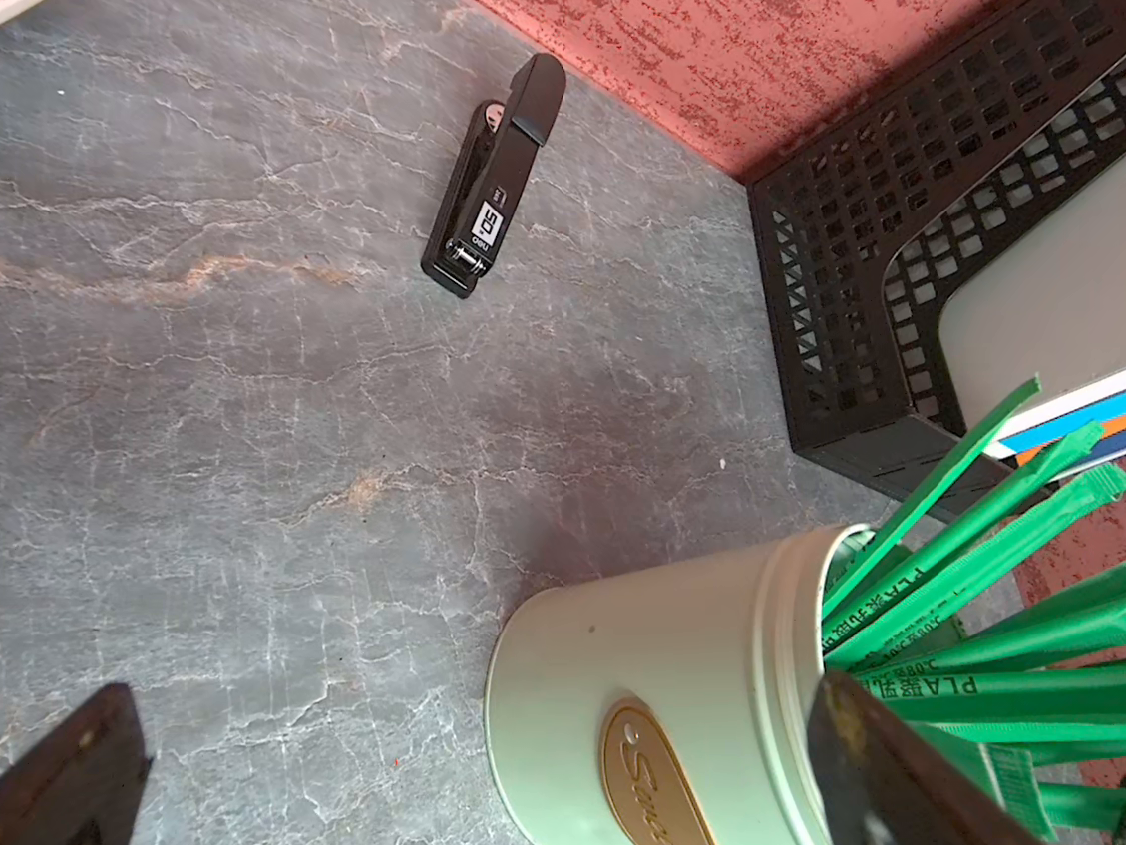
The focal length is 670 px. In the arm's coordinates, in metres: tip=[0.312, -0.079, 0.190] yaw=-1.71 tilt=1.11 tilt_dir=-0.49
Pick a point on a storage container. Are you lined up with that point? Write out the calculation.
Storage container: at (643, 701)
Going straight down, the gripper lands at: (161, 737)
Error right in the image ≈ 0.130 m
Error up in the image ≈ 0.009 m
Image right, in the arm's axes = (cos(yaw), sin(yaw)) = (cos(-1.71), sin(-1.71)) = (-0.139, -0.990)
Image up, in the arm's axes = (-sin(yaw), cos(yaw)) = (0.990, -0.139)
Move = error right × image right + error up × image up = 0.130 × (-0.139, -0.990) + 0.009 × (0.990, -0.139) = (-0.009, -0.130) m
New position = tip + move = (0.312, -0.079) + (-0.009, -0.130) = (0.303, -0.209) m
Distance to move = √((-0.009)² + (-0.130)²) = 0.130 m
Lined up (within 0.02 m)? 0.130 ≥ 0.02, so no
